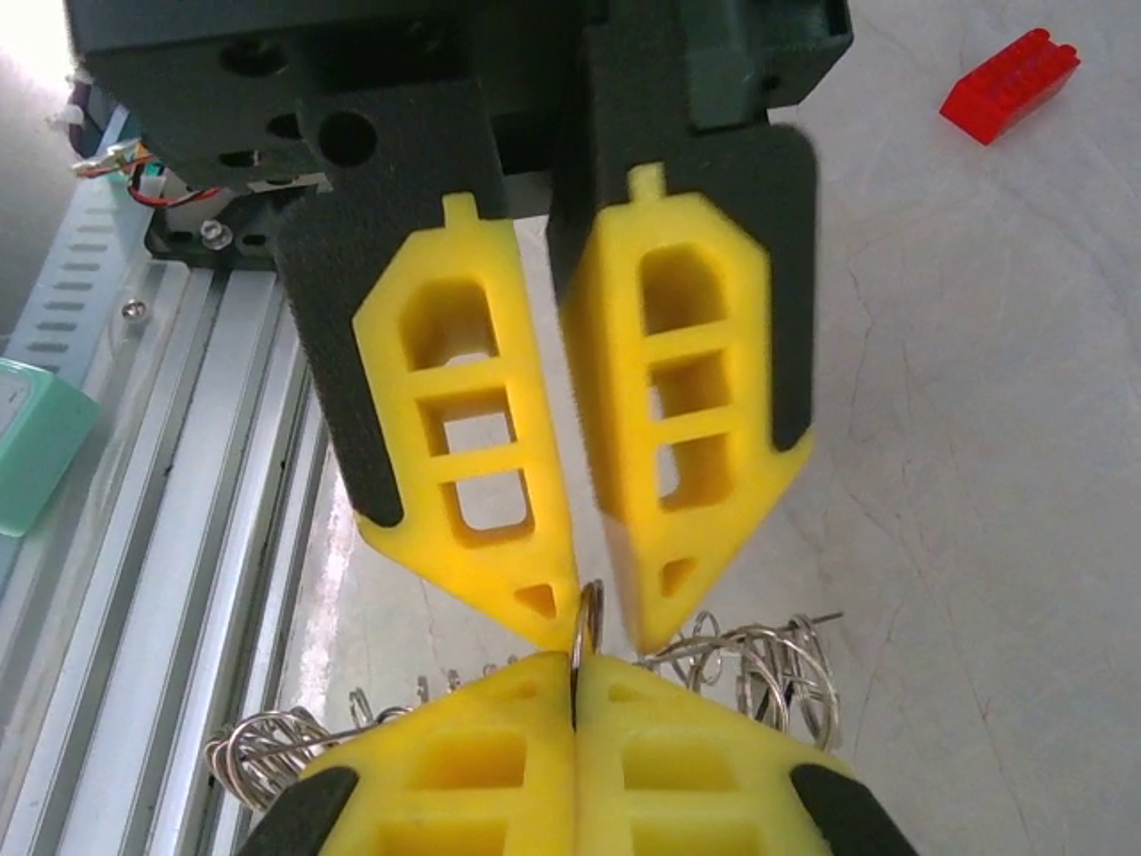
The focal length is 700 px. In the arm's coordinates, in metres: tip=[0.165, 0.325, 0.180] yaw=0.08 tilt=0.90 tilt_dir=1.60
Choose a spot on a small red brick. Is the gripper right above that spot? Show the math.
Small red brick: at (1009, 86)
Going straight down, the gripper lands at: (545, 735)
Error right in the image ≈ 0.232 m
Error up in the image ≈ 0.294 m
Image right, in the arm's axes = (cos(yaw), sin(yaw)) = (cos(0.08), sin(0.08)) = (0.997, 0.080)
Image up, in the arm's axes = (-sin(yaw), cos(yaw)) = (-0.080, 0.997)
Move = error right × image right + error up × image up = 0.232 × (0.997, 0.080) + 0.294 × (-0.080, 0.997) = (0.208, 0.312) m
Target = tip + move = (0.165, 0.325) + (0.208, 0.312) = (0.373, 0.637) m
Length of the move = √(0.208² + 0.312²) = 0.375 m
Lined up (within 0.02 m)? 0.375 ≥ 0.02, so no
